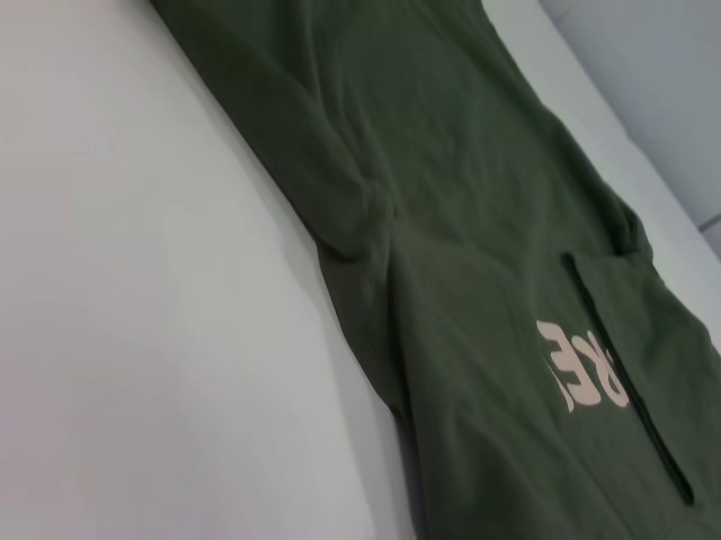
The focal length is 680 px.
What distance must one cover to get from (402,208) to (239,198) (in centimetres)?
11.0

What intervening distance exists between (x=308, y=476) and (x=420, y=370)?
66 millimetres

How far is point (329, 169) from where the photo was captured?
1.007 ft

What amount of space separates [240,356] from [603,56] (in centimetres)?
95.3

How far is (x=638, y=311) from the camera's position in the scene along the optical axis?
489 millimetres

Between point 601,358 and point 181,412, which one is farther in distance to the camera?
point 601,358

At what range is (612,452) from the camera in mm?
360

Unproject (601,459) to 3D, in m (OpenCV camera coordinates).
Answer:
(0.124, 0.093, 0.346)

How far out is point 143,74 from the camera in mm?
282

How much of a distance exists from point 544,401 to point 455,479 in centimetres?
10.9

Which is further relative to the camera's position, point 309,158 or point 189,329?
point 309,158

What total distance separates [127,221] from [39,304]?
0.049 m

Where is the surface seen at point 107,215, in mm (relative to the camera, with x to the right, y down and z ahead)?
(-80, -20, 226)

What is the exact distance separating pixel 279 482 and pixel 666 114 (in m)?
0.920

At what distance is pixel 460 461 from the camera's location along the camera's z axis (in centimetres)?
24.8

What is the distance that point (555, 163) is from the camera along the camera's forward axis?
23.30 inches

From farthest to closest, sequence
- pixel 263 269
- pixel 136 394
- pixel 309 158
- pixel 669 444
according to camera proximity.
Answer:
pixel 669 444 → pixel 309 158 → pixel 263 269 → pixel 136 394

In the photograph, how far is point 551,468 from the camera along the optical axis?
0.285m

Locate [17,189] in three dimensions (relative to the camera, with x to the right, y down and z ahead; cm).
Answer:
(-10.1, -2.6, 20.8)

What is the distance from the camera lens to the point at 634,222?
57.0 centimetres

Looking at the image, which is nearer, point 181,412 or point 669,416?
point 181,412

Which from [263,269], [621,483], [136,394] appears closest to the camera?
[136,394]

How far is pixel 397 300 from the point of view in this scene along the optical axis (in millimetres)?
282
